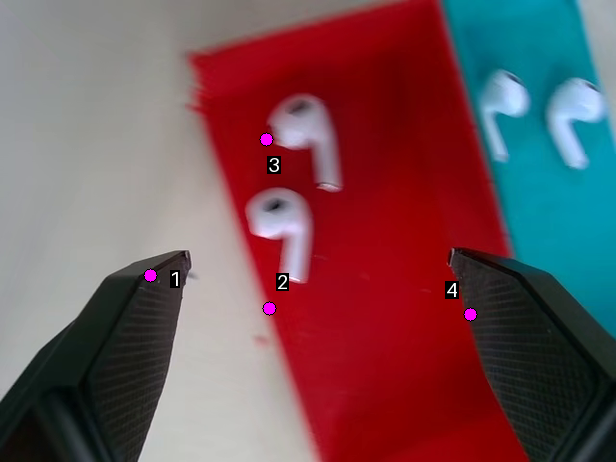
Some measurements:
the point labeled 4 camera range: 9 cm
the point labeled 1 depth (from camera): 8 cm
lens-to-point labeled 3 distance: 18 cm
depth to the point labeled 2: 17 cm
